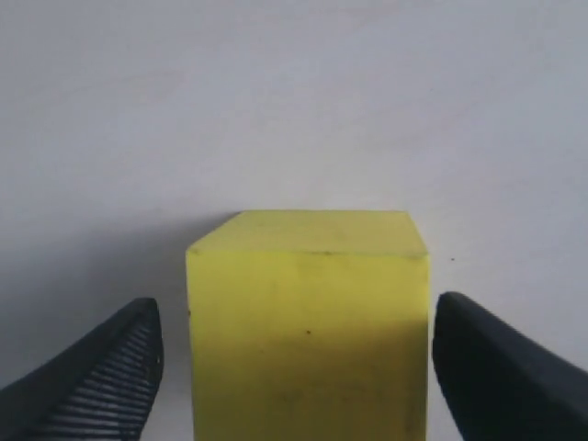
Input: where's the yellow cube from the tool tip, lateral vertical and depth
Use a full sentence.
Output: To touch the yellow cube, the robot must shift its gripper 0.2 cm right, 1.2 cm up and 0.6 cm back.
